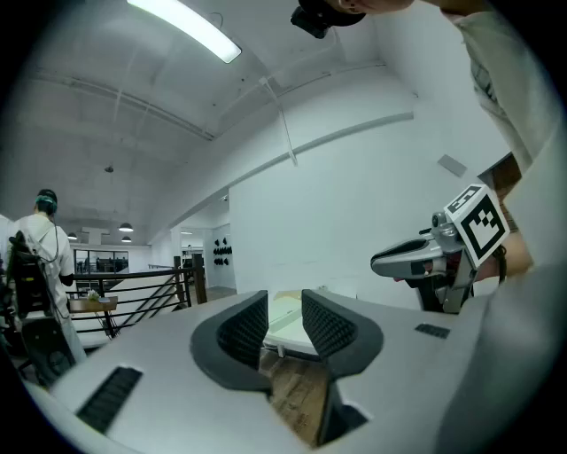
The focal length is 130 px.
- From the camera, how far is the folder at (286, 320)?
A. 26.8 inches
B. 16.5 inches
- A
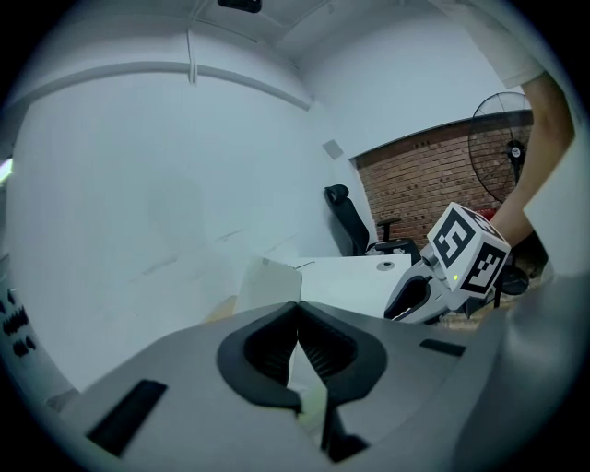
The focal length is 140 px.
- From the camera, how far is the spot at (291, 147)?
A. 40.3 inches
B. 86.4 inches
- A
